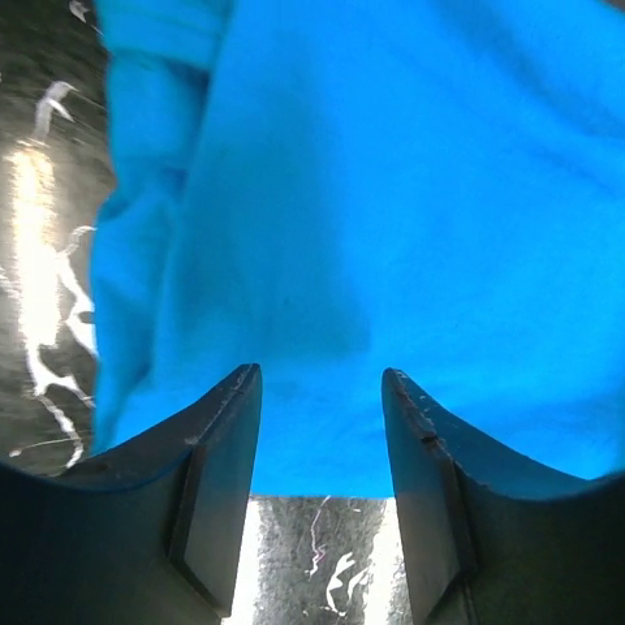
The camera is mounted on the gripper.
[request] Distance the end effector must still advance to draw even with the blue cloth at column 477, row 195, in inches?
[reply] 1.8 inches
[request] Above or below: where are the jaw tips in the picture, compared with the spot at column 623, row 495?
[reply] Above
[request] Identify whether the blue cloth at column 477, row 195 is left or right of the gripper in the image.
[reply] Right
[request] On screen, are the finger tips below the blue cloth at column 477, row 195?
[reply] Yes
